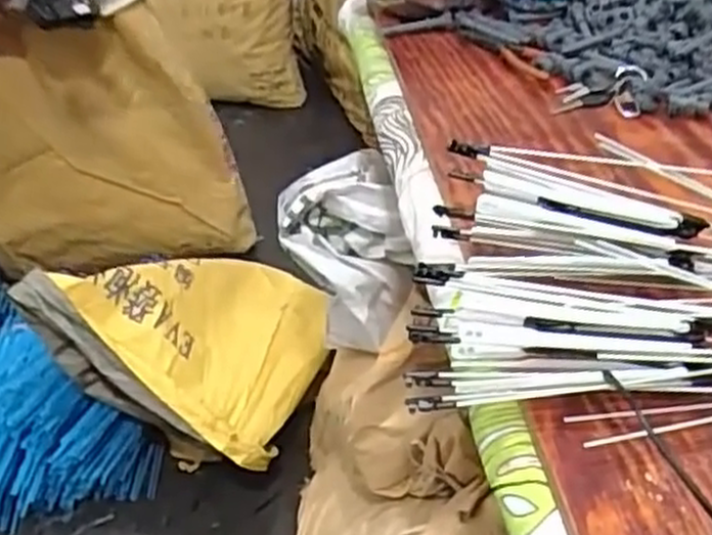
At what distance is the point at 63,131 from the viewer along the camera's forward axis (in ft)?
6.064

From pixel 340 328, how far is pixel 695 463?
0.721m

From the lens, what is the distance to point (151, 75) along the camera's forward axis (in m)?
1.836

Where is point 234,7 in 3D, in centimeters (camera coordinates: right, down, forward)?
(-38.9, -84.4, 274.3)

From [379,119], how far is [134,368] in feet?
1.819

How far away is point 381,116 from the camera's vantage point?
94.0 centimetres

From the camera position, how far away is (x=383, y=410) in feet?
3.013

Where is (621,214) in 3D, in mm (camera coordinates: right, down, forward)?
(195, -39, 589)

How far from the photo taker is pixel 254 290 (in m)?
1.573

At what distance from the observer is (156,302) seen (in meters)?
1.358

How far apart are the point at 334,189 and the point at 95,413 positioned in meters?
0.620

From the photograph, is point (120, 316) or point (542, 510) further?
point (120, 316)

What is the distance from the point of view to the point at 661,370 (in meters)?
0.486

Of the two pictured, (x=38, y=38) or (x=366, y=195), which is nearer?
(x=366, y=195)

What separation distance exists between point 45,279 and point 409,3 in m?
0.648

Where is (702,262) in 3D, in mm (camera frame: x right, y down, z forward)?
(257, -4, 588)

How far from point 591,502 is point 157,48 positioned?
158.4 cm

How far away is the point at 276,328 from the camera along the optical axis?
4.965 feet

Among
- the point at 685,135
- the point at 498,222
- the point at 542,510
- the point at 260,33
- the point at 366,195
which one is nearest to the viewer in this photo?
the point at 542,510

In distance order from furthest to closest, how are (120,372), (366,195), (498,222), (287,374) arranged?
(287,374) > (120,372) > (366,195) > (498,222)

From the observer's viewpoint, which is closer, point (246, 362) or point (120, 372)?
point (120, 372)

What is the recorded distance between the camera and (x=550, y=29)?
1016 millimetres

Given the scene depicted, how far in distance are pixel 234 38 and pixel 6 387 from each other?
1.633 meters
